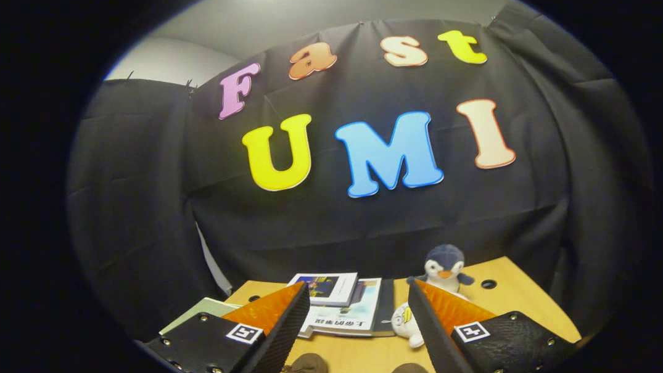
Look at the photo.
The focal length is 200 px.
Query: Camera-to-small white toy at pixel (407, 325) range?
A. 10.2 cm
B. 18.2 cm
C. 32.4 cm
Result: C.
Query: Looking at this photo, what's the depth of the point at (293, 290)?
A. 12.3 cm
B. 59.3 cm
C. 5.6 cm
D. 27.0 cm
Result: A.
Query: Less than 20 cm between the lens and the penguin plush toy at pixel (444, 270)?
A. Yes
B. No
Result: B.
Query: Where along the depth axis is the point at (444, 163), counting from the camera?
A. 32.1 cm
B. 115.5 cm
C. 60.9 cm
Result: C.
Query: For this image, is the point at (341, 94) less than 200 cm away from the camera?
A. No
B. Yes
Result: B.
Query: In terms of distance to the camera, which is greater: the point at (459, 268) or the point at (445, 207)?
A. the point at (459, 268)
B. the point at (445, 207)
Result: B.
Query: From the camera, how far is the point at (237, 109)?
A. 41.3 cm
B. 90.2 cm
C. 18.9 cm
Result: B.
